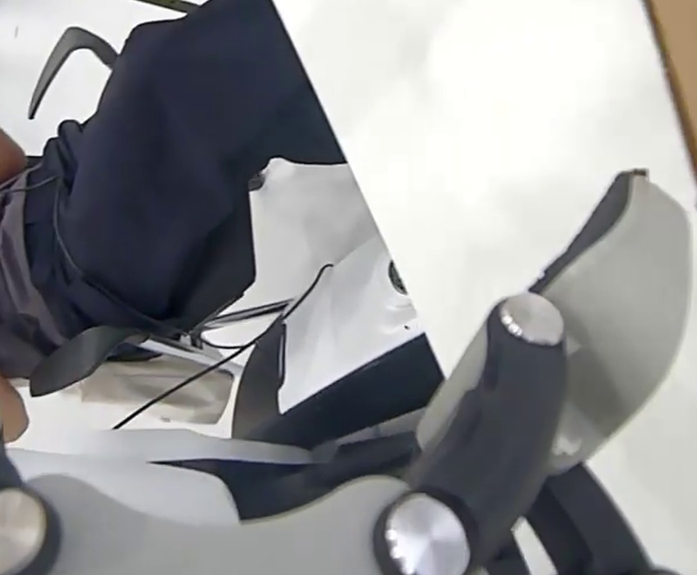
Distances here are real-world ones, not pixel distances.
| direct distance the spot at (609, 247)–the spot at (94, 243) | 684 mm |
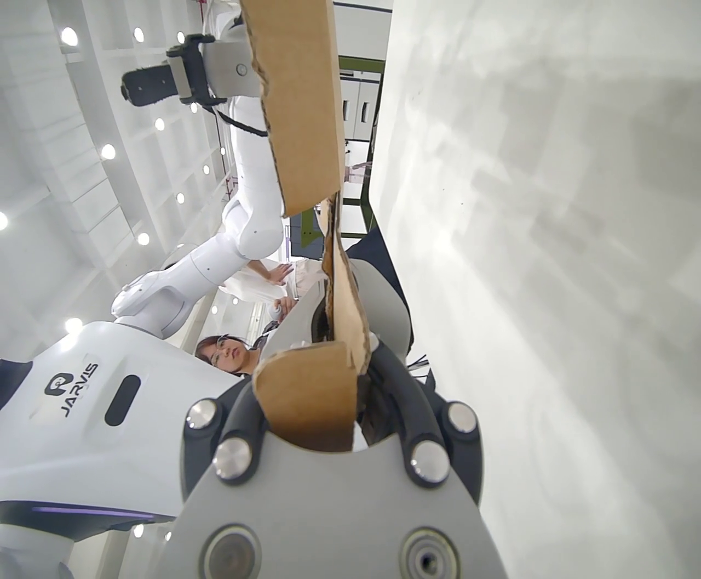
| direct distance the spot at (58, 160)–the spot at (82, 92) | 1240 mm |
